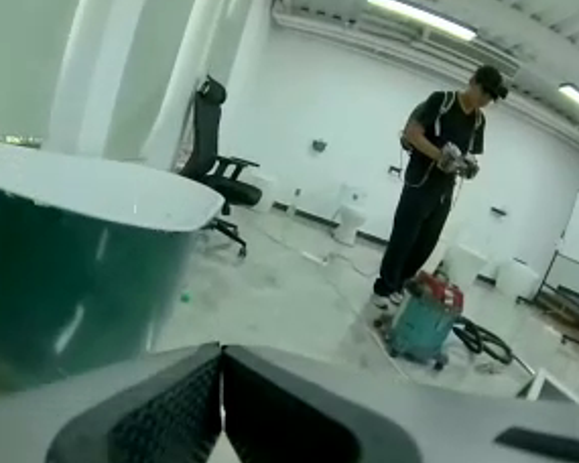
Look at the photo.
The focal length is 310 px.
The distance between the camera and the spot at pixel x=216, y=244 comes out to 2.27 m.
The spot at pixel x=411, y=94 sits 4.07 m from the camera.
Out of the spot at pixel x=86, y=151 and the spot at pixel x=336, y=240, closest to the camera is the spot at pixel x=86, y=151.
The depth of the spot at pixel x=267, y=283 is 1.98 m.
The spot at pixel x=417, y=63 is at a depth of 3.79 m.
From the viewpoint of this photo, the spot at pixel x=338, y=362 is 1.43 m away.
